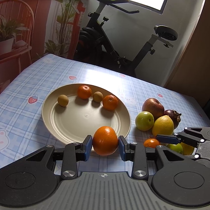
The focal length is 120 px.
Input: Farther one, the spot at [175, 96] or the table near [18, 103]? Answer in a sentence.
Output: Depth comparison of the spot at [175, 96] and the table near [18, 103]: the farther is the spot at [175, 96].
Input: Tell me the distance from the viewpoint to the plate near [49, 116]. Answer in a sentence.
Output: The camera sees the plate near [49, 116] at a depth of 22.4 cm.
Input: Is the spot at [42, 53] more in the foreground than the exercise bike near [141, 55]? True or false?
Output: True.
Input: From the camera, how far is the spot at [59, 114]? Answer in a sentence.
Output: The spot at [59, 114] lies at roughly 24.9 cm from the camera.
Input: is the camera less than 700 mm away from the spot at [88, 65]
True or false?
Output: True.
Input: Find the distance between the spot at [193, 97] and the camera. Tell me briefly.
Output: The spot at [193, 97] sits 63.1 cm from the camera.
